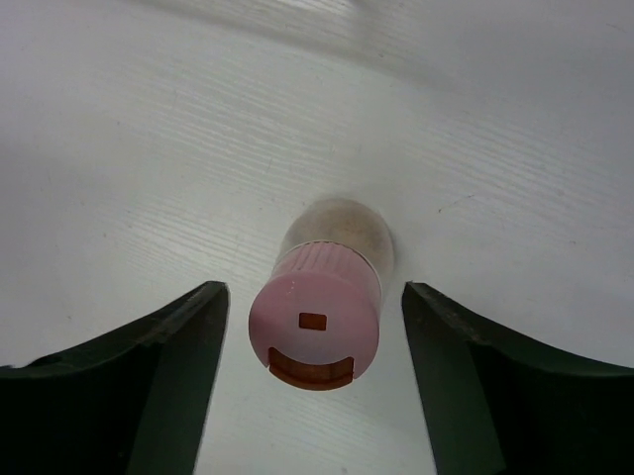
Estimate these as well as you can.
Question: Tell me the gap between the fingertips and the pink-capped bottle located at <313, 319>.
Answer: 1.8 cm.

